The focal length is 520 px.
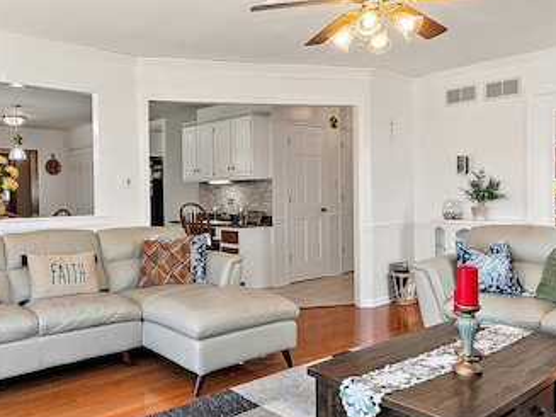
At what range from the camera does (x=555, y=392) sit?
2.36 metres

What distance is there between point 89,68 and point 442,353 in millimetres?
3609

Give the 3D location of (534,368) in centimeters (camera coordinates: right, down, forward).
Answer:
(106, 66, 228)

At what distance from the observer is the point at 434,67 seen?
554 cm

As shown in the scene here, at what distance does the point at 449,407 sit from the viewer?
73.6 inches

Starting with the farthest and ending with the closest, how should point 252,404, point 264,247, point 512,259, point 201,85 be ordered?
point 264,247
point 201,85
point 512,259
point 252,404

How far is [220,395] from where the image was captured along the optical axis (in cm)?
314

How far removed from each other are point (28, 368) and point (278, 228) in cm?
400

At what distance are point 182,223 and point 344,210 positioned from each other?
7.65 ft

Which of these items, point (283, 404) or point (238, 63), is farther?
point (238, 63)

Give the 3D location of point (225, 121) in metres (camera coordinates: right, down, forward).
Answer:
(-0.73, -1.18, 7.05)

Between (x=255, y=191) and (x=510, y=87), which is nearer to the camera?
(x=510, y=87)

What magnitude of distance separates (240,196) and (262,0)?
166 inches

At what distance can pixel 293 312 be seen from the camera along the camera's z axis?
3.61 meters

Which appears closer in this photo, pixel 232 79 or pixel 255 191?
pixel 232 79

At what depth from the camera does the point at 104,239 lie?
4.15 metres

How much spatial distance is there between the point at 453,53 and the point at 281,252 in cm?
312

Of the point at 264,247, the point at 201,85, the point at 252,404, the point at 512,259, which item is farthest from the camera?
the point at 264,247

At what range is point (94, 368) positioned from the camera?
3.62m

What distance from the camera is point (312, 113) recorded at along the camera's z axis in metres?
7.23

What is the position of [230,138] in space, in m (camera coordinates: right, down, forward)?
(-0.66, -0.94, 6.98)

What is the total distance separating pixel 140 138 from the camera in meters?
4.73

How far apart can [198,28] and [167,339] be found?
2253 mm
